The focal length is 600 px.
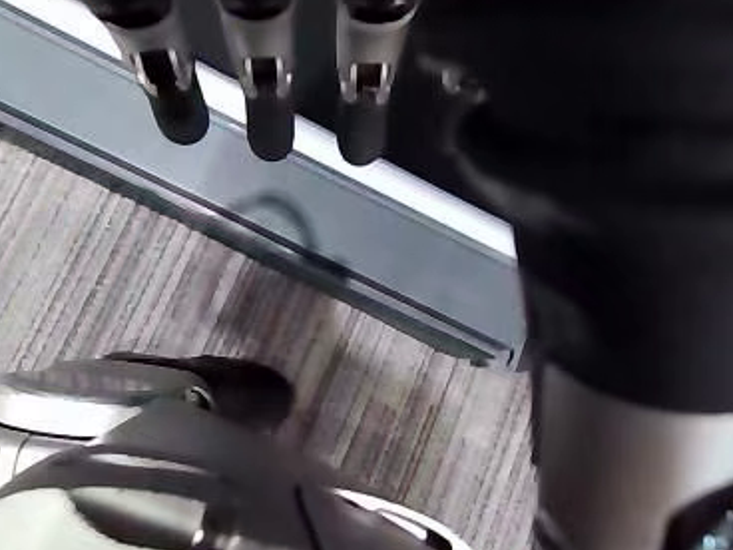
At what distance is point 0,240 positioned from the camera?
544 mm

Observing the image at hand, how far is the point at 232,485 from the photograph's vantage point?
0.131 meters

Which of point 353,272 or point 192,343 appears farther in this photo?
point 192,343

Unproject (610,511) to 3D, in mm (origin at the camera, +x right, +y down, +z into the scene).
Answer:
(34, 33, 86)

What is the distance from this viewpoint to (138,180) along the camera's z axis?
17.27 inches

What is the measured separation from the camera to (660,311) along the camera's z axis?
68 millimetres

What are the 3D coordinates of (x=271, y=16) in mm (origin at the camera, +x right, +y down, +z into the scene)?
(-22, -60, 142)

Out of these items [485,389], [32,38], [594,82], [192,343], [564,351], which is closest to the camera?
[594,82]

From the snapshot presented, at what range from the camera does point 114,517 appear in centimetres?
11.7

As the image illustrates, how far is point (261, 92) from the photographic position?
0.177 m

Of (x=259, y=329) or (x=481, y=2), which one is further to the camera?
(x=259, y=329)

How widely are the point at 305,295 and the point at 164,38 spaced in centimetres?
46.7

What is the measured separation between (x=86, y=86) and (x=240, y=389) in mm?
291

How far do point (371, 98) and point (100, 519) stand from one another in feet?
0.429

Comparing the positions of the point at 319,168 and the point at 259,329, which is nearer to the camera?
the point at 319,168

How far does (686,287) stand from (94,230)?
579mm

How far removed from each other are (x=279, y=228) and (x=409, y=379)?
238 millimetres

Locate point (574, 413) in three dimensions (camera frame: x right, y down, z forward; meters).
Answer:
(0.028, 0.019, 0.082)

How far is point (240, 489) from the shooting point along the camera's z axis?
5.11 inches

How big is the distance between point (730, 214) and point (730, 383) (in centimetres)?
2.3

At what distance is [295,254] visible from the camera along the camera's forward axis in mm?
459

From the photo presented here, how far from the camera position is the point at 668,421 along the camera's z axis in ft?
0.247

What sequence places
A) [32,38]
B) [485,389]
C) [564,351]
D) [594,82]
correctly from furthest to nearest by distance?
1. [485,389]
2. [32,38]
3. [564,351]
4. [594,82]
